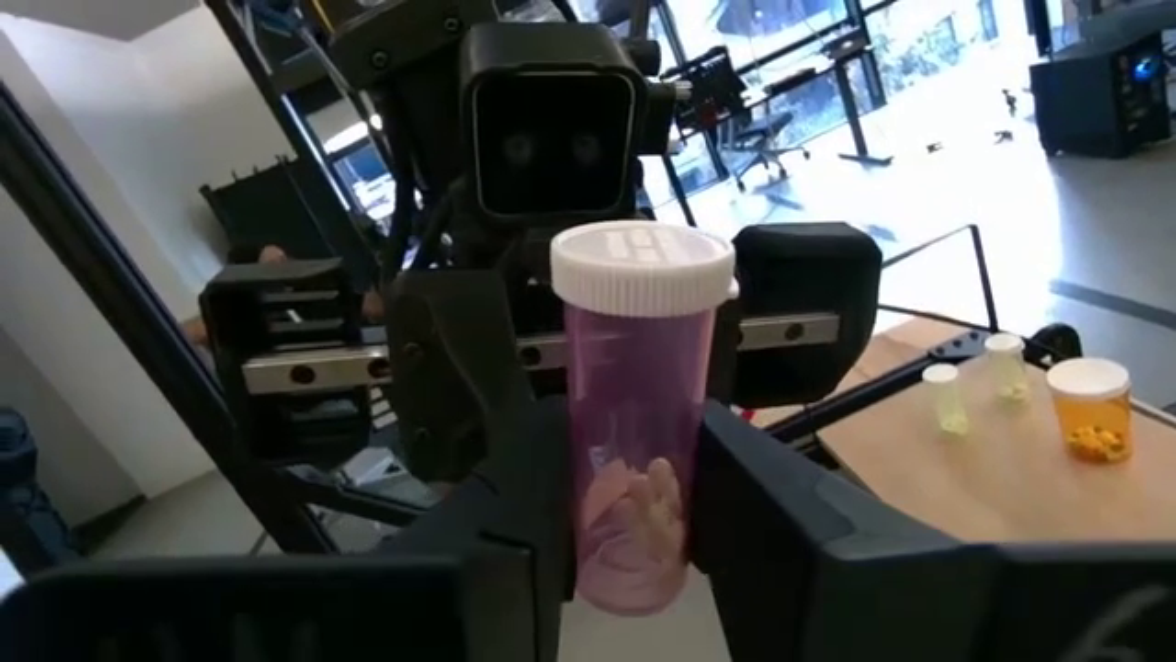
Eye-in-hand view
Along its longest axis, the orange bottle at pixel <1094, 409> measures 0.08m.
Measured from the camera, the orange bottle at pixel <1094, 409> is 0.41m away.
